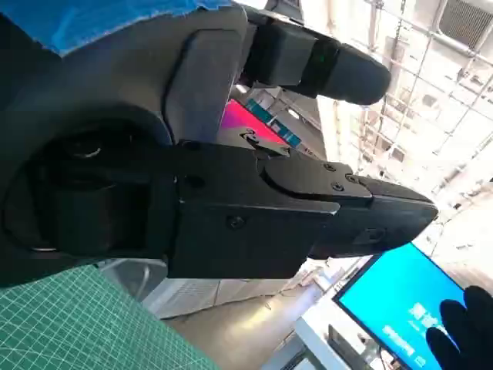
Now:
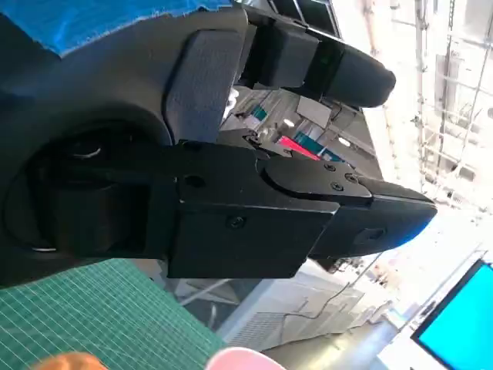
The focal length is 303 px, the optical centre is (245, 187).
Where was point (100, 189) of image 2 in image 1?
on the gripper
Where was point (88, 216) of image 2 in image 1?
on the gripper
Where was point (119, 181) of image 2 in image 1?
on the gripper
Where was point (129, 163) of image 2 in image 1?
on the gripper
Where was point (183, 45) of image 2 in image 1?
on the gripper
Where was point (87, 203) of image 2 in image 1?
on the gripper
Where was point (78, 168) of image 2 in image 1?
on the gripper
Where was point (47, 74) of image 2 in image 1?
on the gripper
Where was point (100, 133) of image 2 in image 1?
on the gripper
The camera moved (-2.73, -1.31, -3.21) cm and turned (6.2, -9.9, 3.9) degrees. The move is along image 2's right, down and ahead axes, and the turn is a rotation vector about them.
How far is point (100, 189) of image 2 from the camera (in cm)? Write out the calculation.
Match in image 1: it moves with the camera, so can't triangulate
Depth: about 5.5 cm
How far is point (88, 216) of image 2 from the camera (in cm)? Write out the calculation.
Match in image 1: it moves with the camera, so can't triangulate
Depth: about 5.7 cm
